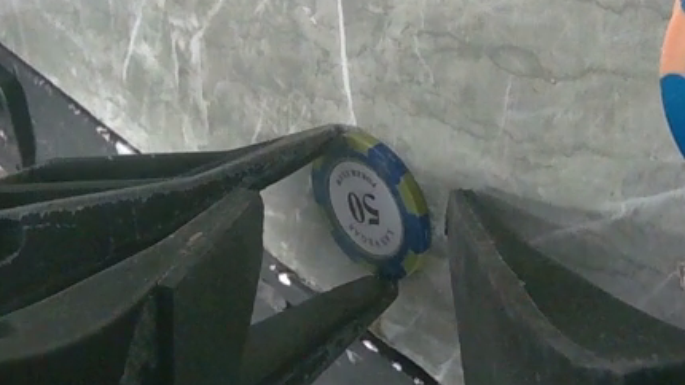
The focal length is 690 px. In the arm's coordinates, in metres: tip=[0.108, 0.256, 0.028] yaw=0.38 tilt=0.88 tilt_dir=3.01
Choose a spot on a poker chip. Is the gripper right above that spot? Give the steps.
Poker chip: pixel (368, 193)
Where the gripper would land: (408, 171)
Gap right in the picture ≈ -0.012 m
Gap up in the picture ≈ -0.012 m
Picture right, in the arm's axes = (cos(yaw), sin(yaw)) = (cos(0.38), sin(0.38)) = (0.929, 0.371)
Picture up, in the arm's axes = (-sin(yaw), cos(yaw)) = (-0.371, 0.929)
Move = gap right × picture right + gap up × picture up = -0.012 × (0.929, 0.371) + (-0.012) × (-0.371, 0.929) = (-0.007, -0.016) m
New position = tip + move = (0.108, 0.256) + (-0.007, -0.016) = (0.101, 0.240) m
Distance to move = √((-0.007)² + (-0.016)²) = 0.017 m
Lined up (within 0.02 m)? 0.017 < 0.02, so yes
